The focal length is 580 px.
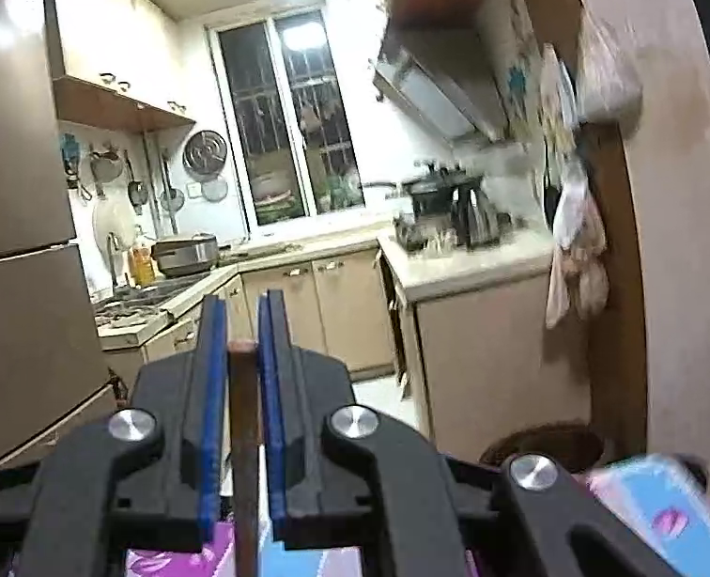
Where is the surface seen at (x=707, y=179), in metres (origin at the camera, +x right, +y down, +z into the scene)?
(0.958, -0.228, 1.318)

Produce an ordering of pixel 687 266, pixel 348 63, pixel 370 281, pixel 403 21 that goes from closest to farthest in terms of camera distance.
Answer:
pixel 687 266 < pixel 403 21 < pixel 370 281 < pixel 348 63

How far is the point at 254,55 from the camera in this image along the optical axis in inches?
133.95

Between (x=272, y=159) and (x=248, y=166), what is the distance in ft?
0.530

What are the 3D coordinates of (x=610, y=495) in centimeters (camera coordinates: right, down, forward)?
(29.4, 24.2, 57.9)

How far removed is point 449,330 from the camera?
65.41 inches

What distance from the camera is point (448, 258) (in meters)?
1.943

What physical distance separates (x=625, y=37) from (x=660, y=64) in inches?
4.91

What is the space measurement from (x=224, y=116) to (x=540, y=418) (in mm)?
2674

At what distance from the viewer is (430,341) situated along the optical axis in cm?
166.8

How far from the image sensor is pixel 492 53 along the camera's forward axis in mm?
2083

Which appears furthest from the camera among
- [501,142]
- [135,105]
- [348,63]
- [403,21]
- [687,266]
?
[348,63]

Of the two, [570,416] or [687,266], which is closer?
[687,266]

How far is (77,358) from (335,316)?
2.041m

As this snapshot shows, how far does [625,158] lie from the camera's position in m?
1.297

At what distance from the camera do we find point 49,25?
163.9 cm

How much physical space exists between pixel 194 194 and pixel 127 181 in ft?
1.682

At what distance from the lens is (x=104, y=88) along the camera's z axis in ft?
6.556

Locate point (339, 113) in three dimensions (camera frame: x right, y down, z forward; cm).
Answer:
(-8.4, -108.8, 349.4)

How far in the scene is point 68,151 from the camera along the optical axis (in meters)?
2.408

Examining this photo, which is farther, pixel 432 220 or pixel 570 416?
pixel 432 220

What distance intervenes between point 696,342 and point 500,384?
0.601 metres

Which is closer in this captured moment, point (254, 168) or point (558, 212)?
point (558, 212)
